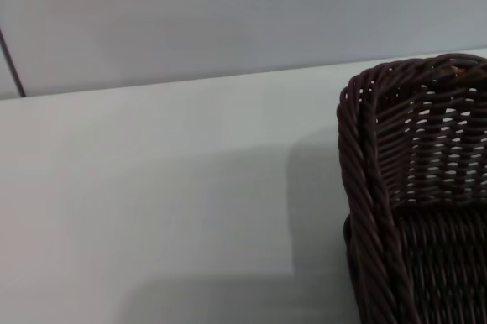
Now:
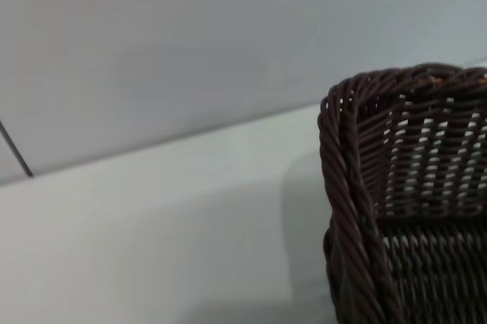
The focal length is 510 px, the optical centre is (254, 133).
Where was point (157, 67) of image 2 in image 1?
[168, 7]
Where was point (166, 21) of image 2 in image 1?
out of view
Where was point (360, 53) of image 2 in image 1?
[373, 25]
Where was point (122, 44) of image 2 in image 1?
out of view
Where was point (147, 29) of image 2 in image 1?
out of view
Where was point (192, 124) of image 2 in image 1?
[194, 74]
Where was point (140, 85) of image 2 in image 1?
[148, 23]
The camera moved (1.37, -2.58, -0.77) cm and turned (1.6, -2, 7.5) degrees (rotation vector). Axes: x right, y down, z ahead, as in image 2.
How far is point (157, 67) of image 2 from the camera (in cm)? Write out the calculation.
Match in image 1: (168, 7)
Lens distortion: small
Without the rotation = (168, 7) rotated by (-1.6, 2, -7.5) degrees = (172, 34)
Shift in y = 34 - 67 = -33 px
Pixels from centre = 34 - 133 = -99 px
Depth = (focal length × move down - pixels from centre × move ahead) / shift = (510 × (-2.58) - (-99) × (-0.77)) / (-33) = (-1315.8 - 76.23) / (-33) = -1392.03 / (-33) = 42.2 cm
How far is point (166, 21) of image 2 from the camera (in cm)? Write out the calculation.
Match in image 1: out of view, so can't triangulate
Depth ≈ 38.9 cm
